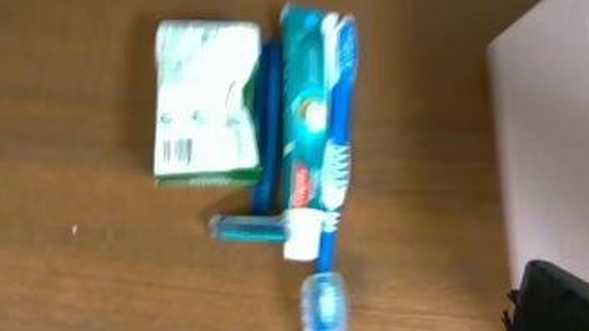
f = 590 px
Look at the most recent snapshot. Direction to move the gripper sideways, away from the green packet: right.
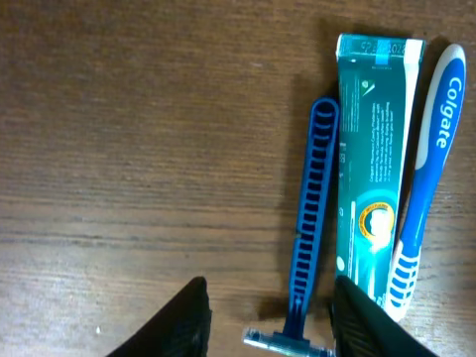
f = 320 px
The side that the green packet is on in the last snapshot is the right.
